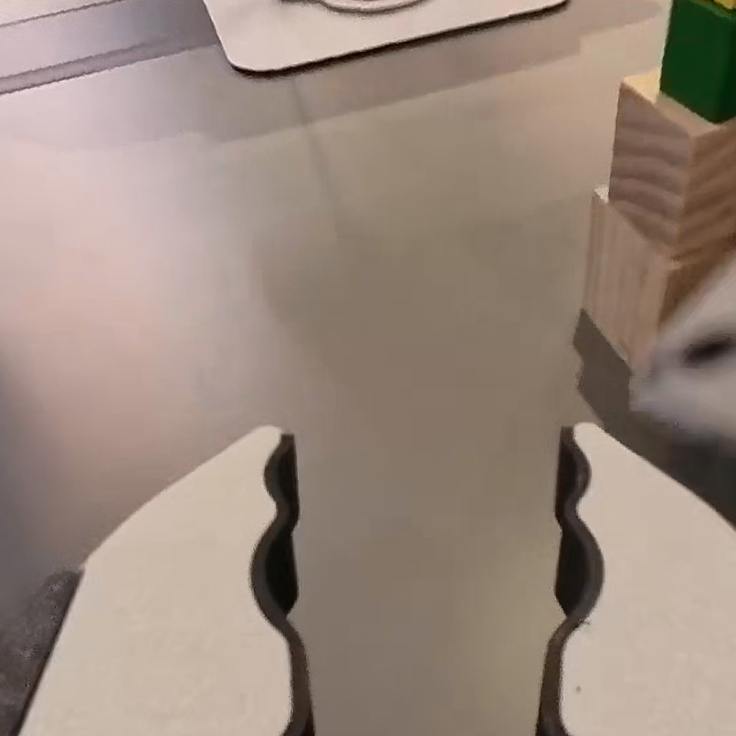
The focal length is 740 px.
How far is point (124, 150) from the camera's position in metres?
0.44

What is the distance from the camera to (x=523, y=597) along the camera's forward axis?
203 millimetres

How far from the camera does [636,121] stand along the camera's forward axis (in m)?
0.23

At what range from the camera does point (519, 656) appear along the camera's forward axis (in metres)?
0.19

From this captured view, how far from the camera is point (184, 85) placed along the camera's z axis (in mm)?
490

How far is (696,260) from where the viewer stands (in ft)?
0.74

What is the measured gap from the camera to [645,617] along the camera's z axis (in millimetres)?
79

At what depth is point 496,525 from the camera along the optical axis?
0.22m

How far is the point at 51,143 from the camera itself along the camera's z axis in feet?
1.49

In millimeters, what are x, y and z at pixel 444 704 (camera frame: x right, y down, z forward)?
(21, 91, 184)
